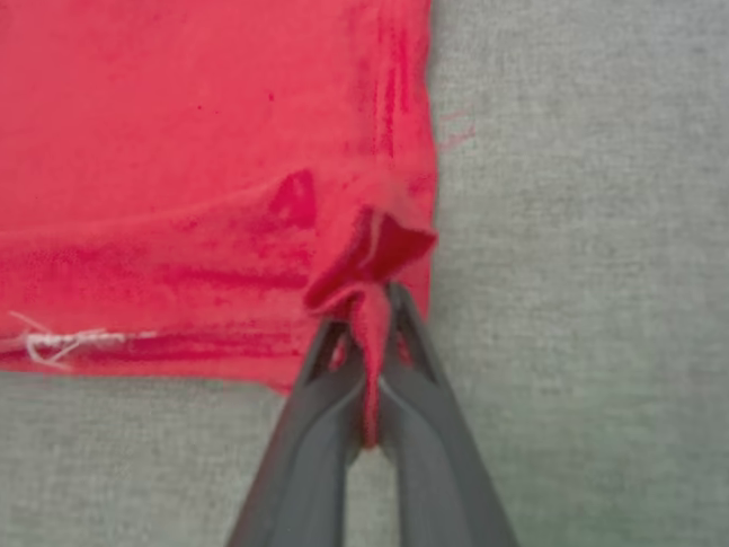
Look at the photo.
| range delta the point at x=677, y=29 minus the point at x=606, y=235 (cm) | 2.3 |
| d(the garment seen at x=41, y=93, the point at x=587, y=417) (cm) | 18.9 |
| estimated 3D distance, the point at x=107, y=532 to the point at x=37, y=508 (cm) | 2.0 |
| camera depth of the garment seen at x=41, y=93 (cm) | 17.9 |
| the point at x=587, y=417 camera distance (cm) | 11.9 |
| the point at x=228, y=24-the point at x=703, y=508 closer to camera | point at x=703, y=508 |
